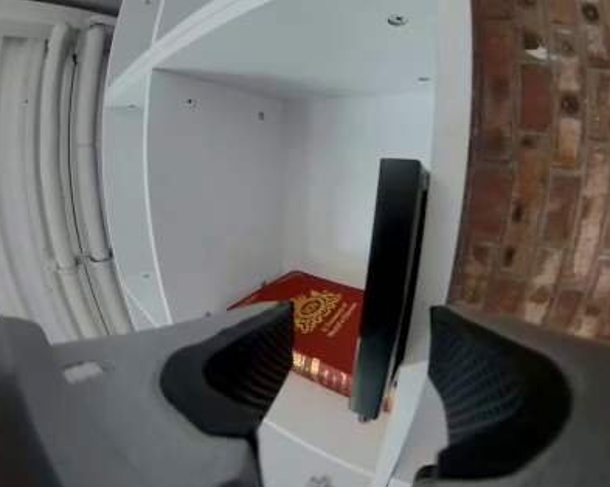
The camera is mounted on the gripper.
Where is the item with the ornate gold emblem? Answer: It is lying flat inside the white shelf compartment, next to an upright black object.
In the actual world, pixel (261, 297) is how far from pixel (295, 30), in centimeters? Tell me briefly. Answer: In the real scene, pixel (261, 297) and pixel (295, 30) are separated by 38.4cm, point to point.
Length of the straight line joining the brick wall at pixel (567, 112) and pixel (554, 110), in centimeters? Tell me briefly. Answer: From the brick wall at pixel (567, 112) to pixel (554, 110) it is 2.2cm.
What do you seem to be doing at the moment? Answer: Placing or picking up an item on a shelf
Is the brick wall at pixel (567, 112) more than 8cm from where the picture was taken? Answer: yep
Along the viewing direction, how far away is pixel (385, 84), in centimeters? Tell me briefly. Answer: From the lens, pixel (385, 84) is about 25.0cm away.
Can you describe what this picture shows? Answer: A gripper is in front of a white shelf compartment holding a red book with gold decoration and an upright black object, with a brick wall to the right and white pipes to the left.
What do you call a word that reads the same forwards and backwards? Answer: It is called a palindrome.
